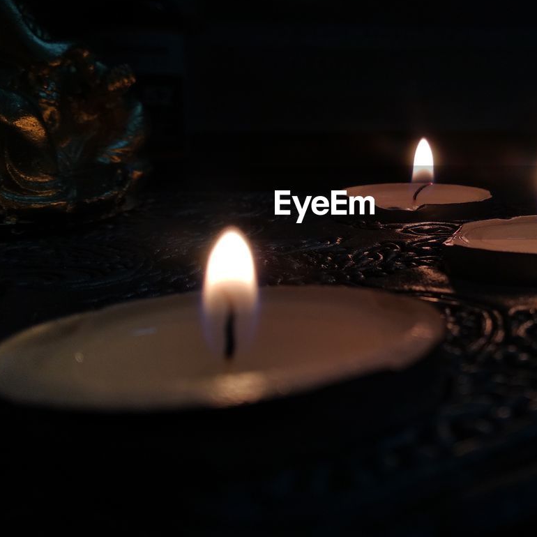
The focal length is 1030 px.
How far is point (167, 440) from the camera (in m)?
0.071
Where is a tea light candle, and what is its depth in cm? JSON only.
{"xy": [213, 344], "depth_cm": 8.7}
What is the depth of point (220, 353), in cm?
8.7
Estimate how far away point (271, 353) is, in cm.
8.7
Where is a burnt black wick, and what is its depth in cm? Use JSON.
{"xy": [229, 333], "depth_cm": 8.4}
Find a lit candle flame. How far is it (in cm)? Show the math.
Position in the image: (229, 295)
Endpoints: (227, 357), (233, 228)
Span in the image = sqrt((233 - 227)^2 + (357 - 228)^2) = 129 px
Actual span ≈ 1.1 cm
Distance = focal length * actual span / span in the image = 1030 * 1.1 / 129 = 8.8 cm
